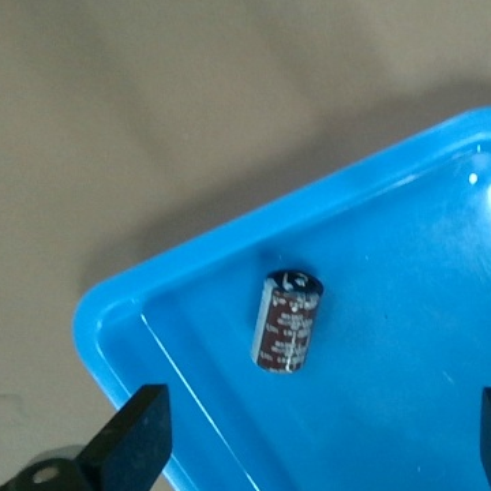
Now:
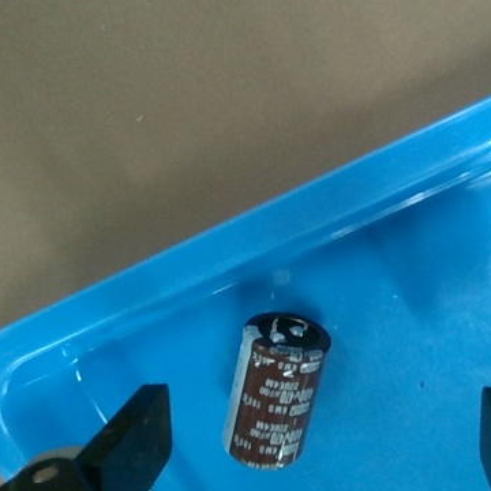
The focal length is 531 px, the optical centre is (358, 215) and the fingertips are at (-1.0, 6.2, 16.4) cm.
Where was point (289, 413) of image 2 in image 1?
[297, 336]
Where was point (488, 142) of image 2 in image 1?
[428, 159]
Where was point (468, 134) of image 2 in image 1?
[416, 150]
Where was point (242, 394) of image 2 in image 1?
[265, 324]
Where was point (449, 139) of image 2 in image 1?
[403, 154]
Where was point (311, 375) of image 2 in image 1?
[311, 311]
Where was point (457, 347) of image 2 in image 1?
[410, 291]
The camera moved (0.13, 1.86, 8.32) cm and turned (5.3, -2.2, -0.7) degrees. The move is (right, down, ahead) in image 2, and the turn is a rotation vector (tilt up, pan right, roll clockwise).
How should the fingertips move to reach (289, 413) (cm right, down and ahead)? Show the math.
Match in image 1: (297, 336)
Lens distortion: small
With the camera's turn undone = (297, 336) rotated by (-5.3, 2.2, 0.7) degrees = (314, 388)
Shift in x = 314 − 289 = 25 px
Pixels from centre = 314 − 358 = -44 px
Depth = (focal length × move right − pixels from centre × move ahead) / shift = (531 × 0.13 − (-44) × 8.32) / 25 = (69.03 − (-366.08)) / 25 = 435.11 / 25 = 17.4 cm
Right of the camera = (x − centre x) × depth / focal length = (289 − 358) × 17.4 / 531 = -2.3 cm
Down from the camera = (y − centre y) × depth / focal length = (413 − 215) × 17.4 / 531 = 6.5 cm
From the fingertips = (right, down, depth) − fingertips = (-2.3, 6.5, 17.4) − (-1.0, 6.2, 16.4) = (-1.3, 0.3, 1.0) cm
Is that point where the fingertips would close? maybe
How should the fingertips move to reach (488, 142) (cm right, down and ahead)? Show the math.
Match in image 1: (428, 159)
Lens distortion: small
With the camera's turn undone = (428, 159) rotated by (-5.3, 2.2, 0.7) degrees = (449, 209)
Shift in y = 209 − 142 = 67 px
Pixels from centre = 209 − 215 = -6 px
Depth = (focal length × move down − pixels from centre × move ahead) / shift = (531 × 1.86 − (-6) × 8.32) / 67 = (987.66 − (-49.92)) / 67 = 1037.58 / 67 = 15.5 cm
Right of the camera = (x − centre x) × depth / focal length = (488 − 358) × 15.5 / 531 = 3.8 cm
Down from the camera = (y − centre y) × depth / focal length = (142 − 215) × 15.5 / 531 = -2.1 cm
From the fingertips = (right, down, depth) − fingertips = (3.8, -2.1, 15.5) − (-1.0, 6.2, 16.4) = (4.8, -8.3, -0.9) cm
Is that point where the fingertips would close? no
